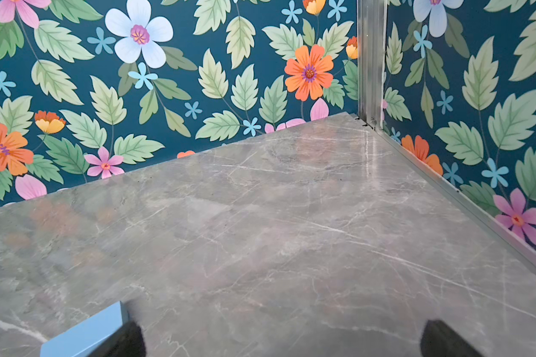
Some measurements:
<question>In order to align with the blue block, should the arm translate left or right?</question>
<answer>left</answer>
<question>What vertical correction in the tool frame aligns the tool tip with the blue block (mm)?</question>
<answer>down: 125</answer>
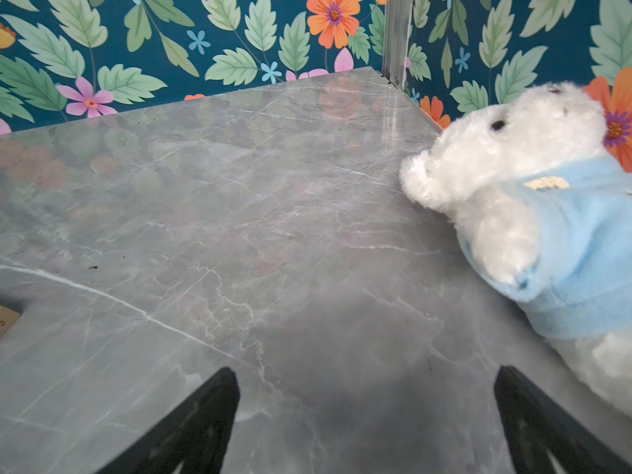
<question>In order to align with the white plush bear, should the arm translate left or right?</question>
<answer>right</answer>
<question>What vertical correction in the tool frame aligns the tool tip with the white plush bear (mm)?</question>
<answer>up: 28</answer>
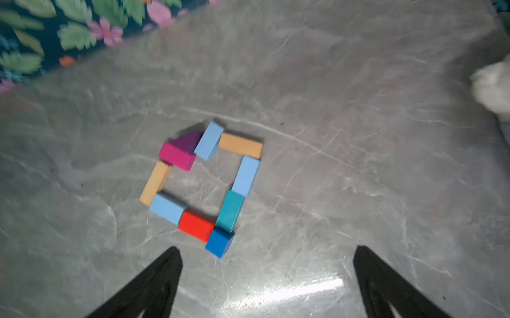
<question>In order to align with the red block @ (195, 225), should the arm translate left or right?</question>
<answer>left</answer>
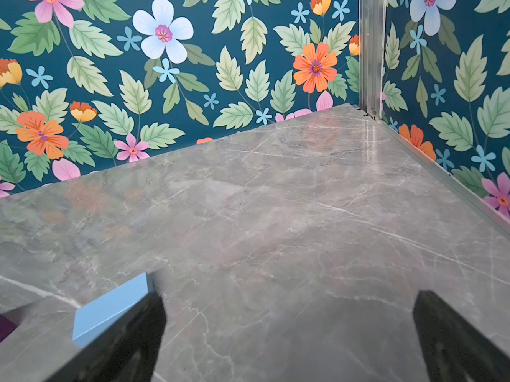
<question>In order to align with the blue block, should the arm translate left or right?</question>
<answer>left</answer>
